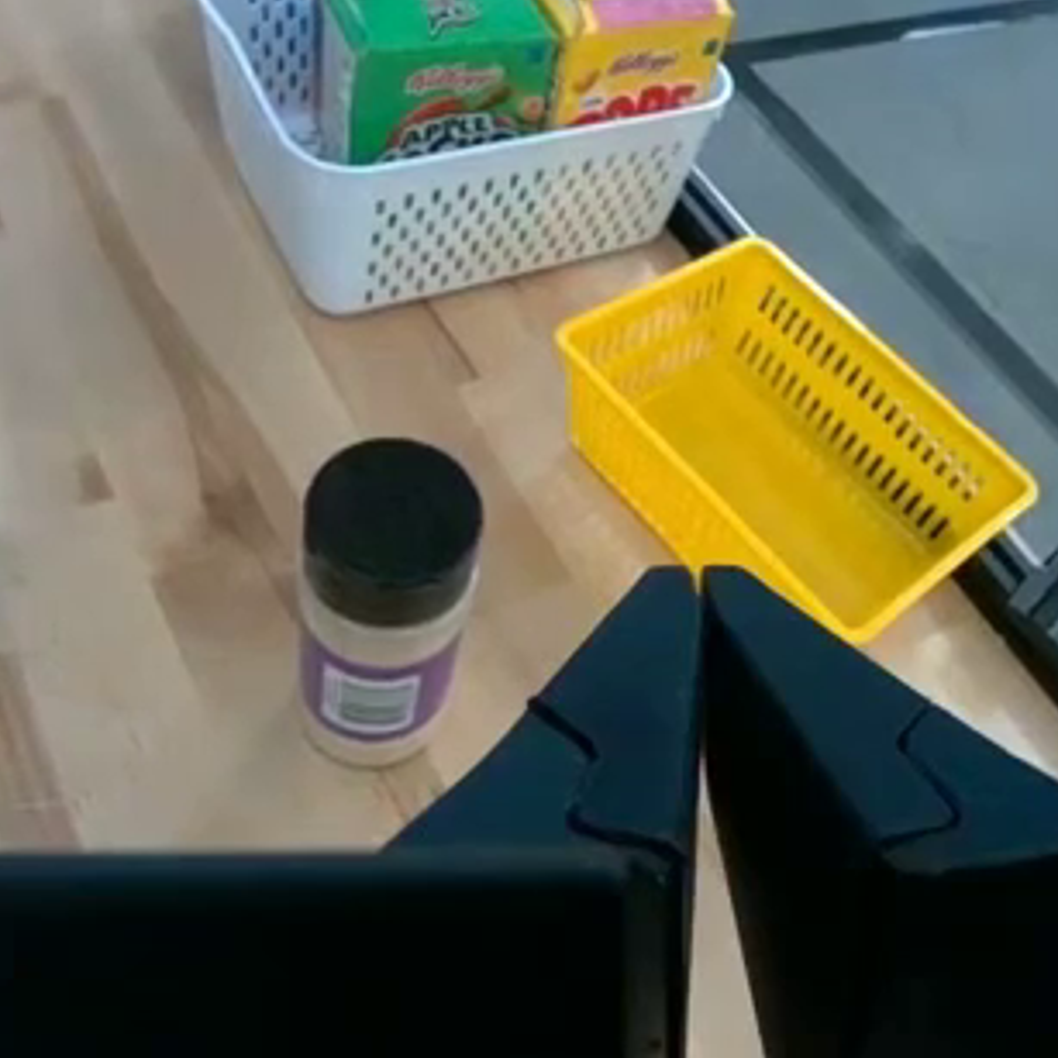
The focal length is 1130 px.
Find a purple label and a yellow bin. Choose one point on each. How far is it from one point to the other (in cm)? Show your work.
Purple label: pixel (370, 701), depth ≈ 31.8 cm
Yellow bin: pixel (808, 473), depth ≈ 45.5 cm
Difference in the image plane ≈ 15.9 cm
Depth difference = 45.5 - 31.8 = 13.7 cm
Total distance = √(difference in the image plane² + depth difference²) = √(15.9² + 13.7²) = 21.0 cm
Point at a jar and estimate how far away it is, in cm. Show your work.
Position in the image: (394, 504)
Opposite edges: (299, 597), (468, 606)
Span in the image = √((468 - 299)² + (606 - 597)²) = 169 px
Physical span ≈ 4.4 cm
Distance from the camera = focal length · physical span / span in the image = 1130 · 4.4 / 169 = 29.4 cm
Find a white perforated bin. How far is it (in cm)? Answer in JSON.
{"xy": [418, 229], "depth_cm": 42.5}
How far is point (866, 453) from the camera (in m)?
0.448
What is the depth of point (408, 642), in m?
0.294
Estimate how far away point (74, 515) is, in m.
0.380
